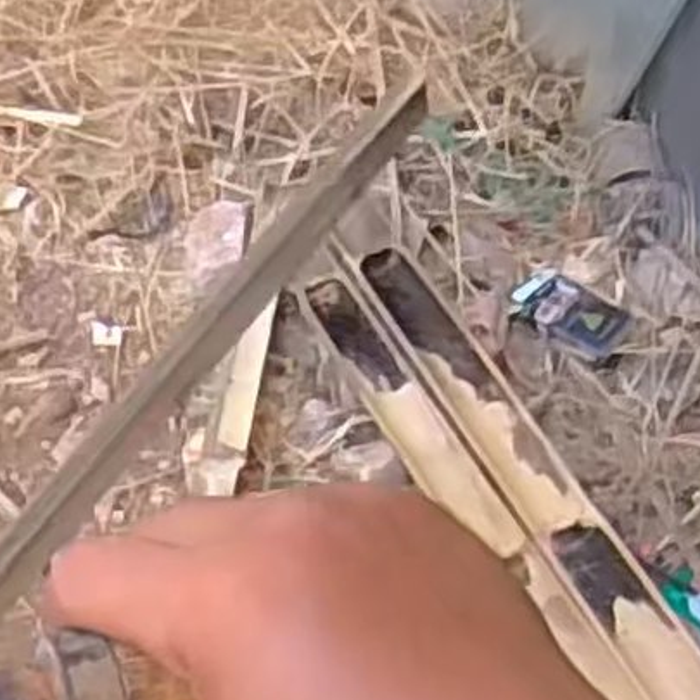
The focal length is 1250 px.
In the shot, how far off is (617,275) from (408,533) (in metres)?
0.954

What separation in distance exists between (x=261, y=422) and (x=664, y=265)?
16.80 inches

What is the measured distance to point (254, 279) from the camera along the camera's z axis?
1.397ft

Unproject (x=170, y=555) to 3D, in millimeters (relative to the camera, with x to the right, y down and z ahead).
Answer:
(-40, 46, 277)

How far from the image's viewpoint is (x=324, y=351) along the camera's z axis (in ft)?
3.880

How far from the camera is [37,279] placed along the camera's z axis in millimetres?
1300

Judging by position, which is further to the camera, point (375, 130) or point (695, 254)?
point (695, 254)

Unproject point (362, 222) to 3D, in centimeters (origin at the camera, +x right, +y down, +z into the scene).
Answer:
(1.3, -12.3, 126.0)

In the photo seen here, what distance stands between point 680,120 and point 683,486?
0.455 meters

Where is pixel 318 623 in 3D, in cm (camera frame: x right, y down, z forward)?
(-0.7, 5.9, 26.7)

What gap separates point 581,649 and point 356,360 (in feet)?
1.192

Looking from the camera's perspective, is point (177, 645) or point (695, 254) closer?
point (177, 645)

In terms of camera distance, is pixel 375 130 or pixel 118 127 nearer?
pixel 375 130

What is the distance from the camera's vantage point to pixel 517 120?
1.382 metres

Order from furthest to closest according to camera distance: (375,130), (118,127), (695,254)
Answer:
(118,127), (695,254), (375,130)

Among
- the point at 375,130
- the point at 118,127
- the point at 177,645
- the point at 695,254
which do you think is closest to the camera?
the point at 177,645

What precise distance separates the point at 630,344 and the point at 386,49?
479 mm

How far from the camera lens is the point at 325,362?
46.36 inches

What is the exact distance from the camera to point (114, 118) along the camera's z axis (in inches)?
55.35

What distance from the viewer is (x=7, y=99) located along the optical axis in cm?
142.7

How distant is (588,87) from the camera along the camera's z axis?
1450 millimetres

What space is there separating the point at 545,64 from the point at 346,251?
1.372 feet

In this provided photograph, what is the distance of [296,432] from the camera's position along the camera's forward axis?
1.132 m
